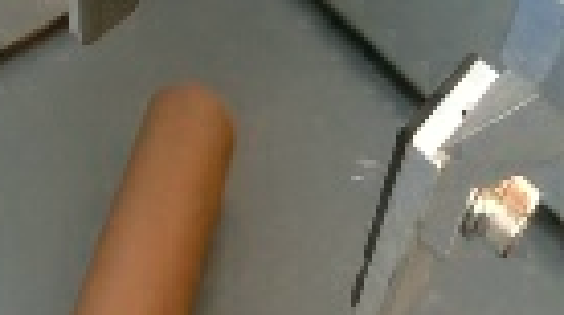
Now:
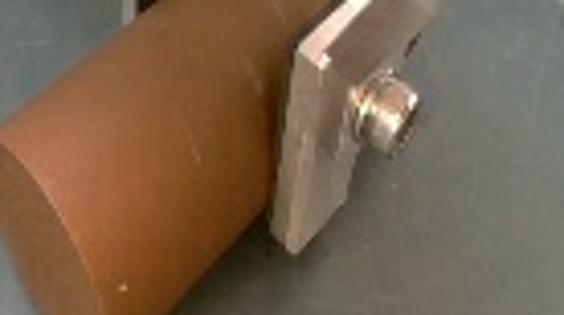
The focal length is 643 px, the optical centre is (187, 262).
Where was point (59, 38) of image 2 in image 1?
out of view
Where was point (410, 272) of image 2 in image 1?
[234, 280]
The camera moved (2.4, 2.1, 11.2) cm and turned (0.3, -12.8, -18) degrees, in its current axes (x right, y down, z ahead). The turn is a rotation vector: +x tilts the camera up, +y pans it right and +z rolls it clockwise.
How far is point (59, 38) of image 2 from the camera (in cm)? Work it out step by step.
In image 1: out of view, so can't triangulate
Depth ≈ 18.2 cm
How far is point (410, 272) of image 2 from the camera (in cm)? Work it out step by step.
In image 1: (234, 280)
Lens distortion: small
Without the rotation = (234, 280) rotated by (-0.3, 12.8, 18) degrees = (372, 321)
Shift in y = 321 - 272 = 49 px
Pixels from centre = 321 - 262 = 59 px
Depth = (focal length · move down - pixels from centre · move ahead) / shift = (643 · 2.1 - 59 · 11.2) / 49 = (1350.3 - 660.8) / 49 = 689.5 / 49 = 14.1 cm
